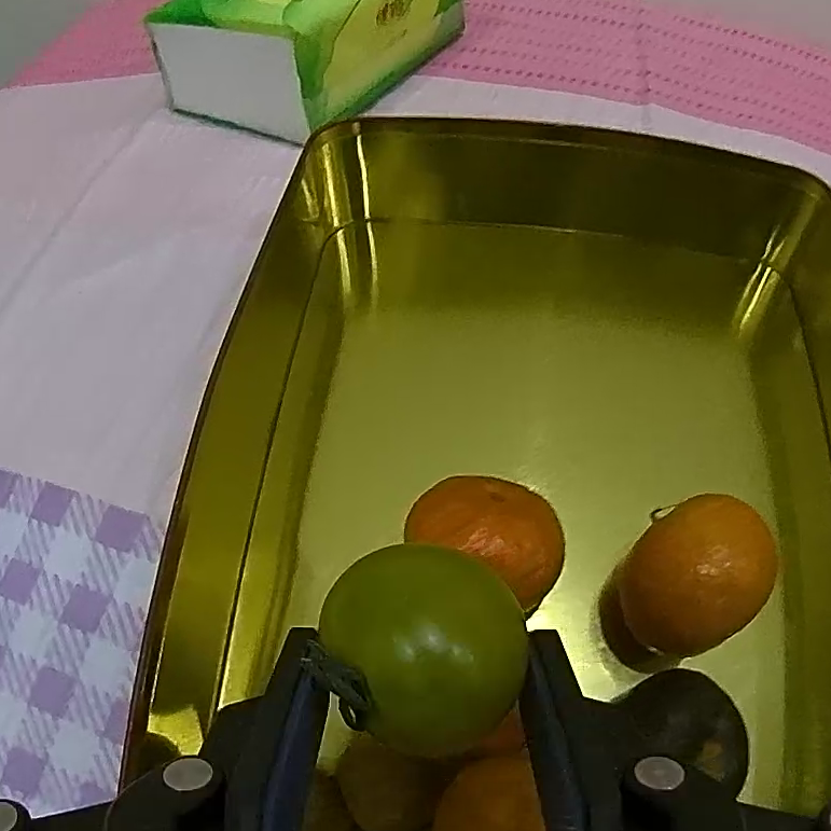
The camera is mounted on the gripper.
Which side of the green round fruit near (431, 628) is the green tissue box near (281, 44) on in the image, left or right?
Left
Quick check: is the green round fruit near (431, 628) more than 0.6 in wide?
Yes
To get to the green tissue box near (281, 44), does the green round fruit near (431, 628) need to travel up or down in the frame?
Up
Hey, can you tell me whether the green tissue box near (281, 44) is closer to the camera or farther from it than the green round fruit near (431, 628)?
Farther
